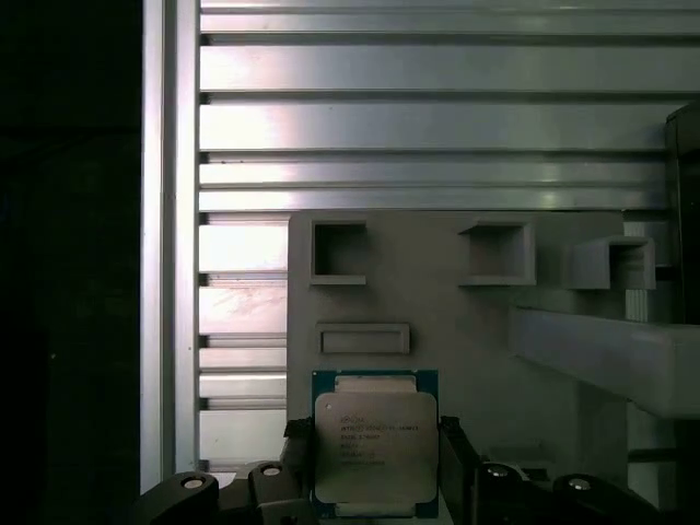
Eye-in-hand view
- closest between the grey fixture plate at pixel 459,317 and the point at 291,450: point at 291,450
